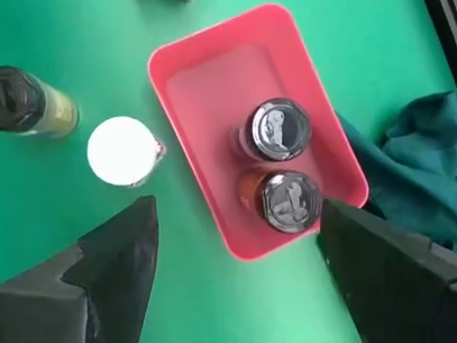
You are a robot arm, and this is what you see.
lateral correction for the teal cloth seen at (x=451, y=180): right
forward TCP travel left to the dark-capped jar seen at (x=12, y=101): 14.1 cm
finger-to-pink tray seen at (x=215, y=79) gap: 26.5 cm
L/R of the dark-capped jar seen at (x=12, y=101) w.r.t. gripper: left
distance, fingertips to the white-capped jar seen at (x=120, y=152): 15.4 cm
fingers to the teal cloth forward along the gripper's axis: 16.8 cm
